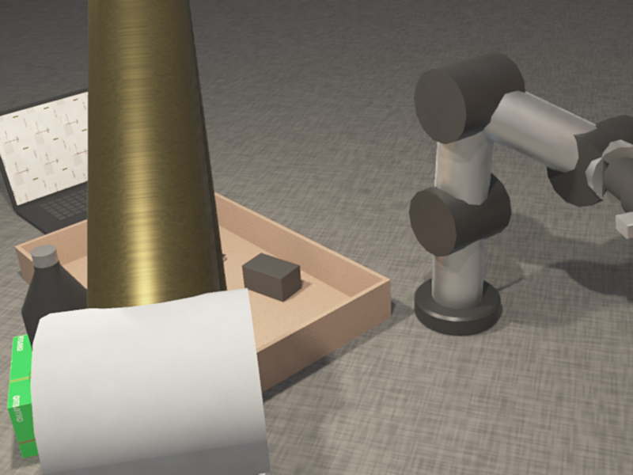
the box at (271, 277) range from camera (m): 1.4
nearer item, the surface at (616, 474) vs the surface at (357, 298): surface at (616, 474)
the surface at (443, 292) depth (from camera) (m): 1.3
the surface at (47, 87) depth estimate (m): 2.7
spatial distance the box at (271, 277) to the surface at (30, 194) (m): 0.7
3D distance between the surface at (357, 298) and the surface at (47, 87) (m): 1.8
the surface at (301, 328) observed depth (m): 1.2
